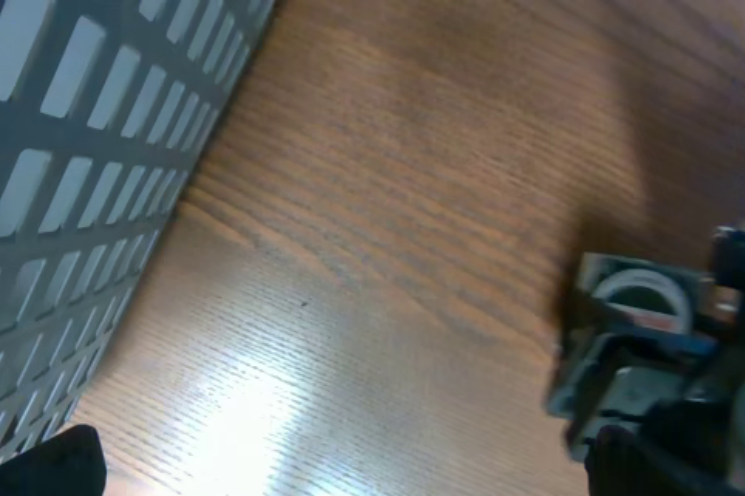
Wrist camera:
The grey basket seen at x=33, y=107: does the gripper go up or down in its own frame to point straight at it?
up
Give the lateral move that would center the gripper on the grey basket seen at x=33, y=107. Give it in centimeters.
left: 7.5
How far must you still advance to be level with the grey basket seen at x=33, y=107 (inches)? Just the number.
2.3
